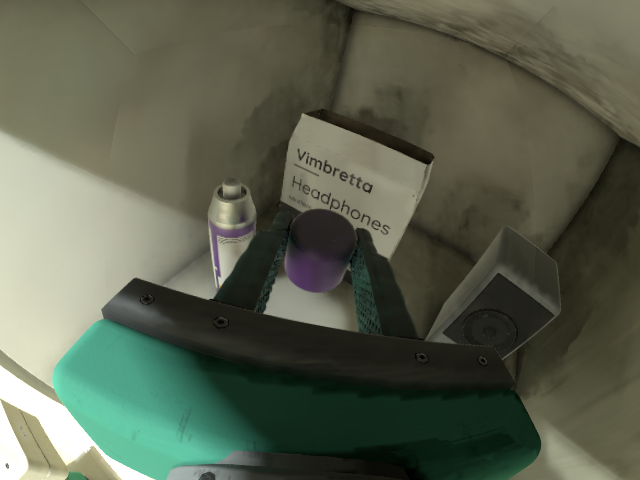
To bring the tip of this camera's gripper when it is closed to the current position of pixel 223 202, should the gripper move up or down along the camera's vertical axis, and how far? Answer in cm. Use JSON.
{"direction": "up", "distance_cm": 2.7}

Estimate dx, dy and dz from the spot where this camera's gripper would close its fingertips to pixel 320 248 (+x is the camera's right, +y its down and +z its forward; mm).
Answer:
(-1, 9, -38)

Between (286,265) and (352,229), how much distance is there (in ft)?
0.180

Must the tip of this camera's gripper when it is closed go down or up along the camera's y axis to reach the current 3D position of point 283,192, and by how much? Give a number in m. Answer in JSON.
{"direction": "up", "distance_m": 0.056}

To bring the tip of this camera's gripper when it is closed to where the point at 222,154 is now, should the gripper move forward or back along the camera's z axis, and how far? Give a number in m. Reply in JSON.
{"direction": "forward", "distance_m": 0.086}

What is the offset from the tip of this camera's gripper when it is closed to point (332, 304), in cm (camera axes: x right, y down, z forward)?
(1.4, 8.5, 13.1)

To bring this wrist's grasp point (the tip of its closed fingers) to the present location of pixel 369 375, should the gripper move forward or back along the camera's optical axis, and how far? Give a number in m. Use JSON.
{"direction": "back", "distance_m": 0.145}

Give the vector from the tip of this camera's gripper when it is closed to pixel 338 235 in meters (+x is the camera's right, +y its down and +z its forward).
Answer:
(0.011, 0.001, -0.028)

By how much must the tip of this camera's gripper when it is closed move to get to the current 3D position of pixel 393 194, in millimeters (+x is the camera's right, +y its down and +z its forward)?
(73, -42, 59)

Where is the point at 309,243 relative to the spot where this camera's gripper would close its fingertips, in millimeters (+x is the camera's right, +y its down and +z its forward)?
(-8, 6, -37)

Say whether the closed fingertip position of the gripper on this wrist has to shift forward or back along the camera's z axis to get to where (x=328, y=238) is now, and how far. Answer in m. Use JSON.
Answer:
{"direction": "back", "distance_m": 0.032}

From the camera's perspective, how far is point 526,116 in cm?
29.8

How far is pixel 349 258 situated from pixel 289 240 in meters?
0.042

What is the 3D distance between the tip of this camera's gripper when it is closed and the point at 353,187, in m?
0.101

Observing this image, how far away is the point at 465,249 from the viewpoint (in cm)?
46.7

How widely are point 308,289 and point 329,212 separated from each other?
0.057 m

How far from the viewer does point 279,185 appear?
17.72 inches

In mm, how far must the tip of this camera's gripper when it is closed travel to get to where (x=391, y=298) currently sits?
98

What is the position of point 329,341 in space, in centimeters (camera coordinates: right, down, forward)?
(0.3, 2.8, 7.3)

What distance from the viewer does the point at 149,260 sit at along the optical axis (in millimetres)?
265
